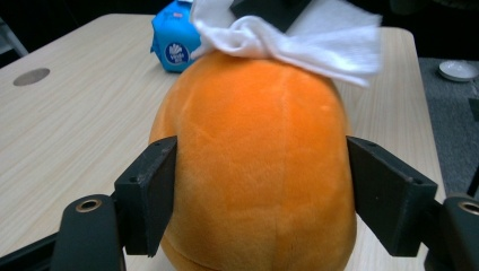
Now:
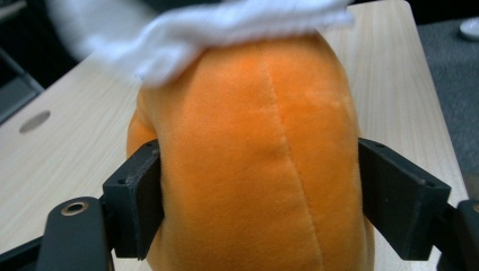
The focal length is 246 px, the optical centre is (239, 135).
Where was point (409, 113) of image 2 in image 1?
[406, 130]
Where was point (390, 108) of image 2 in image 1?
[390, 123]
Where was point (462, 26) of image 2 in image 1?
[441, 65]
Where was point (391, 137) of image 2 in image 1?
[389, 147]
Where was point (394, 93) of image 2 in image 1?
[395, 111]
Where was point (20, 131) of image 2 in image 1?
[15, 84]
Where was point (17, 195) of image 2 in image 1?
[14, 147]
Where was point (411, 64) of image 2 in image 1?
[411, 89]
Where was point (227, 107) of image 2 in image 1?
[306, 91]
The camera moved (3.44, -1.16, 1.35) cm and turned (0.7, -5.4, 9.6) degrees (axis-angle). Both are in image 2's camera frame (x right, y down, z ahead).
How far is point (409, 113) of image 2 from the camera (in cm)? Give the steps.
In image 1: (406, 130)
Lens distortion: small
Corrected for the turn = (406, 130) rotated by (-0.7, 5.4, -9.6) degrees = (439, 101)
Parallax in x = 439 − 409 = 30 px
Pixels from centre = 439 − 239 = 200 px
Depth = (focal length × move right − pixels from centre × move ahead) ÷ parallax = (246 × 3.44 − 200 × 1.35) ÷ 30 = (846.24 − 270) ÷ 30 = 576.24 ÷ 30 = 19.2 cm
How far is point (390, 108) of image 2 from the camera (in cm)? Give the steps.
In image 1: (390, 123)
Lens distortion: small
Corrected for the turn = (390, 123) rotated by (-0.7, 5.4, -9.6) degrees = (419, 97)
Parallax in x = 419 − 390 = 29 px
Pixels from centre = 419 − 239 = 180 px
Depth = (focal length × move right − pixels from centre × move ahead) ÷ parallax = (246 × 3.44 − 180 × 1.35) ÷ 29 = (846.24 − 243) ÷ 29 = 603.24 ÷ 29 = 20.8 cm
